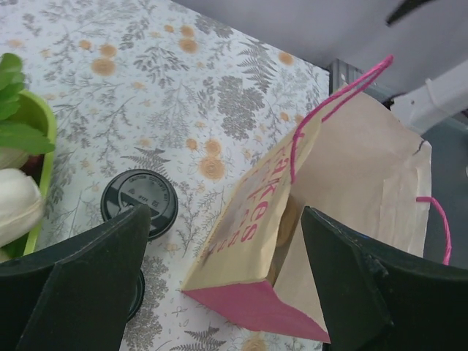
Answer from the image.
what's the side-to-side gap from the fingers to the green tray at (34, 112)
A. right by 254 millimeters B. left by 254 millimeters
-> B. left by 254 millimeters
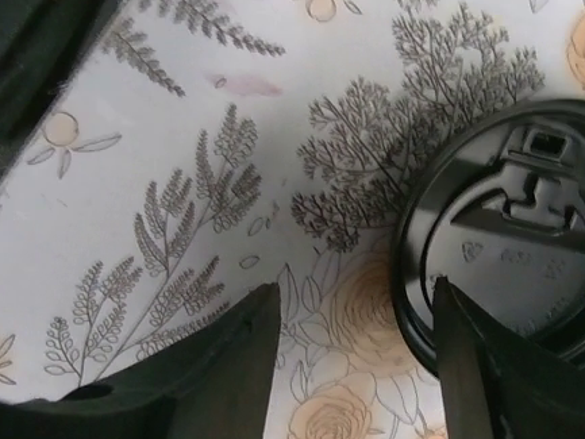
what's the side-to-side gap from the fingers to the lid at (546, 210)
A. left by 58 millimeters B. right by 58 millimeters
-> B. right by 58 millimeters
